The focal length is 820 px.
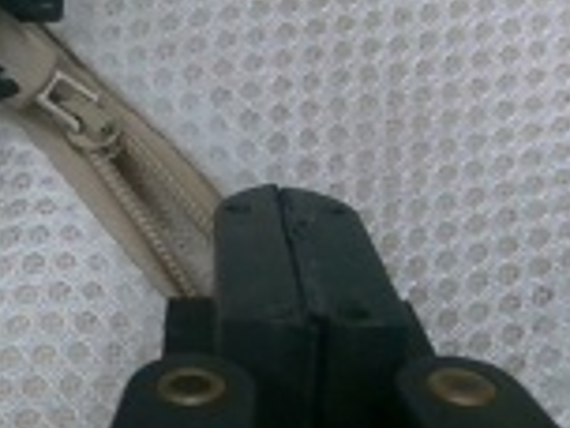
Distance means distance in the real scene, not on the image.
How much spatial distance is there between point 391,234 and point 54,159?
0.160 ft

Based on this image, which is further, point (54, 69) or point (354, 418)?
point (54, 69)

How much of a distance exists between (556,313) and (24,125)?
79 millimetres

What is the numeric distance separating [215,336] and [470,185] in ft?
0.189

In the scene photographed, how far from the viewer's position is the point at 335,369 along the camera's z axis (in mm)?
72

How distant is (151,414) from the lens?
0.062m

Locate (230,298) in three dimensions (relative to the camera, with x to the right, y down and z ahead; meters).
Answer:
(-0.005, 0.008, 0.075)

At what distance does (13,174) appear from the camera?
0.370ft

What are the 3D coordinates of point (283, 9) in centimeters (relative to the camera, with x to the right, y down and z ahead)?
(-0.1, -3.1, 12.4)

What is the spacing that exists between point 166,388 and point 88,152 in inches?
2.25

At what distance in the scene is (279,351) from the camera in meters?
0.072

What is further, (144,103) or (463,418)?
(144,103)

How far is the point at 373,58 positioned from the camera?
12.3 cm

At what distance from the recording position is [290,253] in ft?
0.272

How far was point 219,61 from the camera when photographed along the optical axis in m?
0.121

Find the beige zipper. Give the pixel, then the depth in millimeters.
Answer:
(140, 200), 114 millimeters

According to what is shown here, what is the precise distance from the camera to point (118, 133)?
0.376 ft

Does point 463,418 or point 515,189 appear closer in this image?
point 463,418
